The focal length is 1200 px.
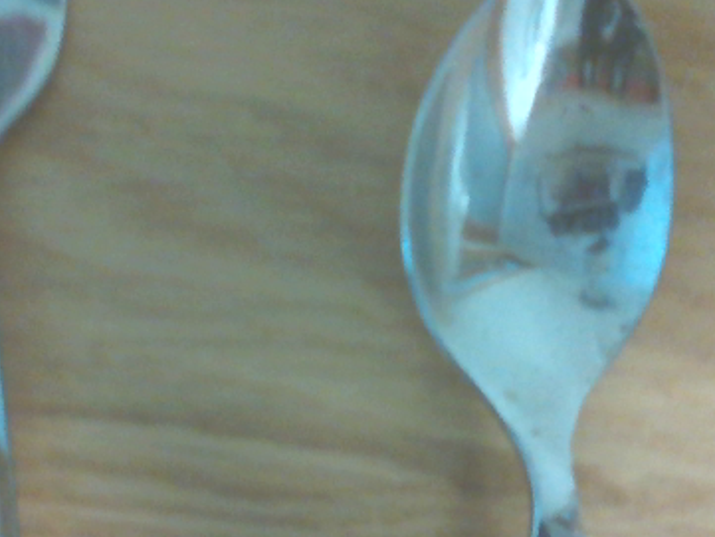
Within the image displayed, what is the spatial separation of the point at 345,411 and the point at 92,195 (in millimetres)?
44

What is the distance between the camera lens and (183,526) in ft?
0.50

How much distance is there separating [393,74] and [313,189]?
0.02 meters

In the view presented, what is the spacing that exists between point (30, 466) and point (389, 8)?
76 millimetres

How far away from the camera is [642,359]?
0.520 feet

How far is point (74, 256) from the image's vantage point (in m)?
0.15

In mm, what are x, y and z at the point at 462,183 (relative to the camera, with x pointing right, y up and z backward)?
(12, 10, -141)

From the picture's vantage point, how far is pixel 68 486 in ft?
0.50

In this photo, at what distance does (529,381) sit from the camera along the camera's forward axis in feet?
0.46

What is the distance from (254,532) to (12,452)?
3.3 cm

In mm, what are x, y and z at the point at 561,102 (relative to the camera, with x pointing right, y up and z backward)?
(23, 19, -140)

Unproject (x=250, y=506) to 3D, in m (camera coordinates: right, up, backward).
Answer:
(-0.014, -0.031, -0.154)

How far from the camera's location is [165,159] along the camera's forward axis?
157mm

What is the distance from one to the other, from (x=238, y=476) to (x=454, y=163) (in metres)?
0.05

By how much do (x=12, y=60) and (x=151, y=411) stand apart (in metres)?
0.05

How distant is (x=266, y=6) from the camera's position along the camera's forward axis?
15.9 cm

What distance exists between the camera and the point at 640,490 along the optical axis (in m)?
0.16

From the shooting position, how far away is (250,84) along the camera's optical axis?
15.8cm
